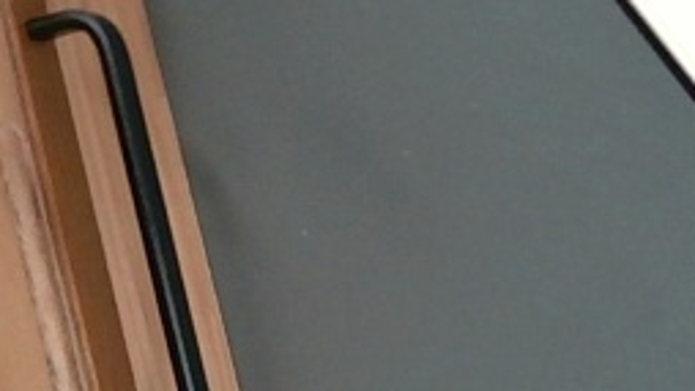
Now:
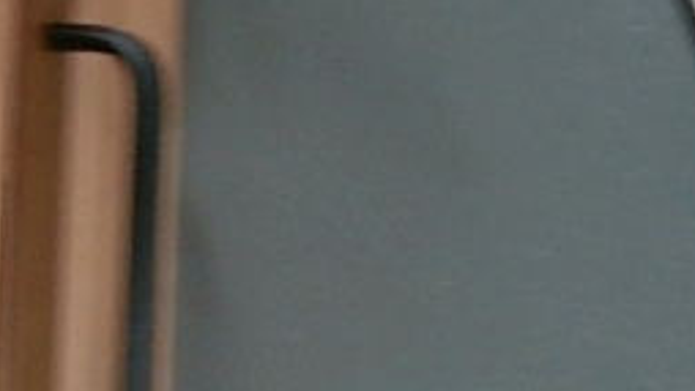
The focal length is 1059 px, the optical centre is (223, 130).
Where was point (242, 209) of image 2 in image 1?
[235, 145]
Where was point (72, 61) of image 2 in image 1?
[54, 47]
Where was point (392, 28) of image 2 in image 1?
out of view
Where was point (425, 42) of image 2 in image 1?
out of view
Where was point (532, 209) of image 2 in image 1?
[457, 75]
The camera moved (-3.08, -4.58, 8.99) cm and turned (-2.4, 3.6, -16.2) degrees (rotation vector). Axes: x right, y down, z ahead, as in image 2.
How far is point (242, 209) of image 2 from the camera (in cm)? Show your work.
In image 1: (235, 145)
Lens distortion: small
Without the rotation = (235, 145) rotated by (2.4, -3.6, 16.2) degrees = (171, 95)
Disparity in y = 95 − 209 = -114 px
Pixels from centre = 95 − 130 = -35 px
Depth = (focal length × move down − pixels from centre × move ahead) / disparity = (1059 × (-4.58) − (-35) × 8.99) / (-114) = (-4850.22 − (-314.65)) / (-114) = -4535.57 / (-114) = 39.8 cm
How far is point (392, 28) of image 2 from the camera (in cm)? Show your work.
In image 1: out of view, so can't triangulate
Depth ≈ 38.5 cm
